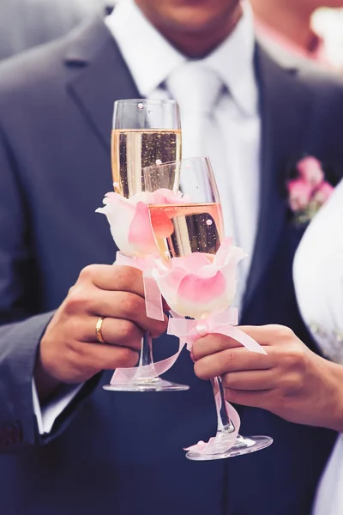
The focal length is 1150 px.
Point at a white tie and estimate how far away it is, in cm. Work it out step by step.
Position in the image: (202, 126)
Edge pixels: (187, 63), (230, 234)
Span in the image = √((230 − 187)² + (234 − 63)²) = 176 px
True span ≈ 18.4 cm
Distance from the camera = focal length × true span ÷ span in the image = 1150 × 18.4 ÷ 176 = 120.2 cm
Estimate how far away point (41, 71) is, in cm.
116.8
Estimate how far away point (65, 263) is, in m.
1.132
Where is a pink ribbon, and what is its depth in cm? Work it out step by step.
Position in the image: (237, 335)
Edge pixels: (213, 314), (219, 453)
Span in the image = √((219 − 213)² + (453 − 314)²) = 139 px
True span ≈ 10.2 cm
Distance from the camera = focal length × true span ÷ span in the image = 1150 × 10.2 ÷ 139 = 84.4 cm
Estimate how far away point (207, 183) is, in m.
0.834
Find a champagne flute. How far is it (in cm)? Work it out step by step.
Position in the image: (198, 239)
Edge pixels: (177, 162), (231, 456)
Span in the image = √((231 − 177)² + (456 − 162)²) = 299 px
True span ≈ 21.4 cm
Distance from the camera = focal length × true span ÷ span in the image = 1150 × 21.4 ÷ 299 = 82.3 cm
